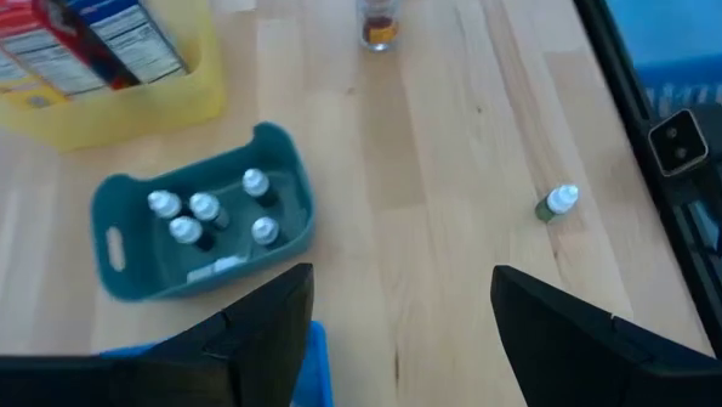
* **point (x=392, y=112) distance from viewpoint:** 368 mm.
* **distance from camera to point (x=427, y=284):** 309 mm.
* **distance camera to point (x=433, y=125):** 360 mm.
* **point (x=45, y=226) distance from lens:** 347 mm.
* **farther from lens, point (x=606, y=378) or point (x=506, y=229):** Point (x=506, y=229).
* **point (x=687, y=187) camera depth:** 309 mm.
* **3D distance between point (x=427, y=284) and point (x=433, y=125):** 145 mm.
